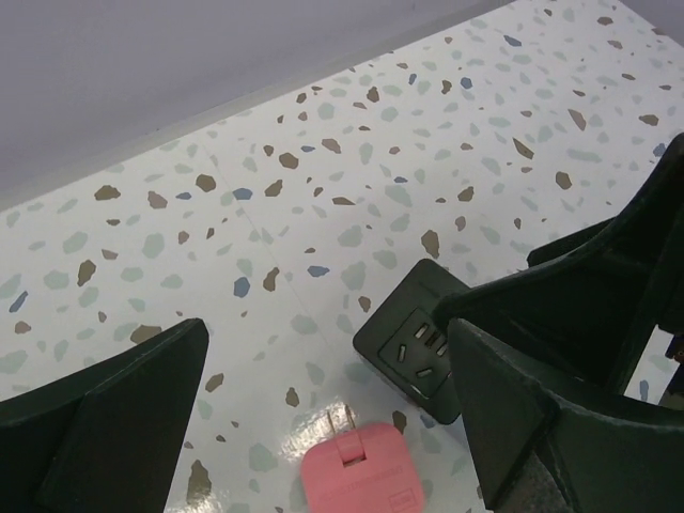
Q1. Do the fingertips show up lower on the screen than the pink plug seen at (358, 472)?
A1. no

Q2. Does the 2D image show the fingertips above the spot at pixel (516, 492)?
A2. yes

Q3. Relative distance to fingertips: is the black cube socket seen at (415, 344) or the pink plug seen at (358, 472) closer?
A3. the black cube socket

